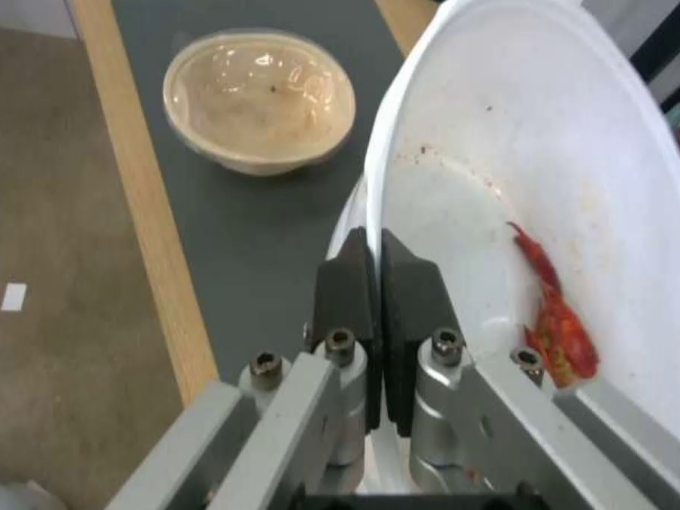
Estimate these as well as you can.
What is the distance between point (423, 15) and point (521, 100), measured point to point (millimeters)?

529 mm or so.

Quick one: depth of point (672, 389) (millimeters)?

Depth: 189 mm.

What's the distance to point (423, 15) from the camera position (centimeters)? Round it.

I'd say 66 cm.

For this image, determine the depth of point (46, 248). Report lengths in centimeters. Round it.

Maybe 114 cm.

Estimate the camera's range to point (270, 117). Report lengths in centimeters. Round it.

I'd estimate 47 cm.

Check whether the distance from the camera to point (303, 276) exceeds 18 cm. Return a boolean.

True

